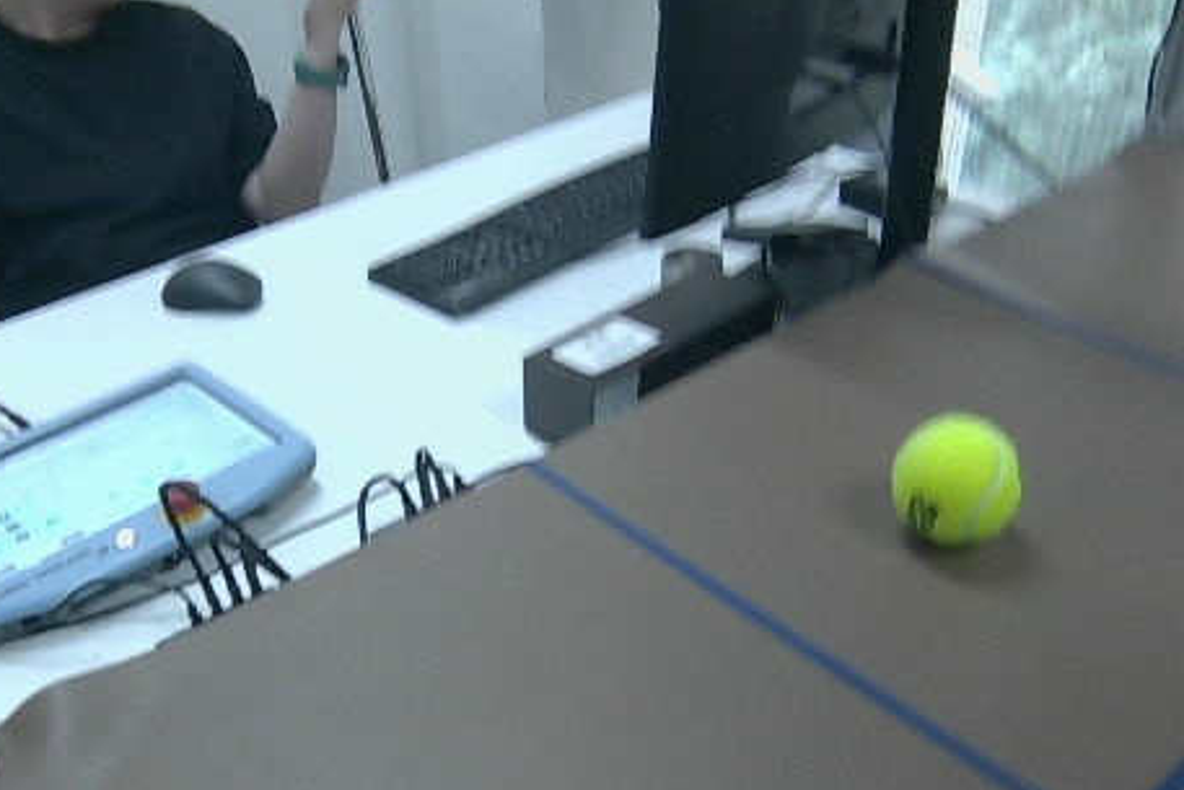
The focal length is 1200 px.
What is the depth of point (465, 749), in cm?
58.0
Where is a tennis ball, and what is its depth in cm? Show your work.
Position in the image: (954, 480)
Edges: (956, 413), (956, 545)
Size in the image = 545 - 413 = 132 px
Actual size ~ 7.4 cm
Distance = focal length * actual size / size in the image = 1200 * 7.4 / 132 = 67.3 cm
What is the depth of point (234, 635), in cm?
65.9
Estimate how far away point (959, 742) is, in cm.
55.8
